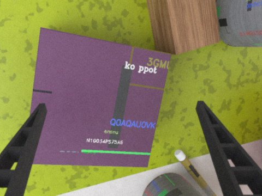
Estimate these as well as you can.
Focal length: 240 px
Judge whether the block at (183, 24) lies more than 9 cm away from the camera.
yes

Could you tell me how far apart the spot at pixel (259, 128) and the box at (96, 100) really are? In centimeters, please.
The distance from the spot at pixel (259, 128) to the box at (96, 100) is 25.5 cm.

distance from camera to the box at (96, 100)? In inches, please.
From the lens, the box at (96, 100) is about 7.2 in away.

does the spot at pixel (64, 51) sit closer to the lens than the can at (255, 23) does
yes

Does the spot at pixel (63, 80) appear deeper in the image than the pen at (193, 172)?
no

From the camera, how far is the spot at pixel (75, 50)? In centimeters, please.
In this image, the depth of the spot at pixel (75, 50) is roughly 17.0 cm.

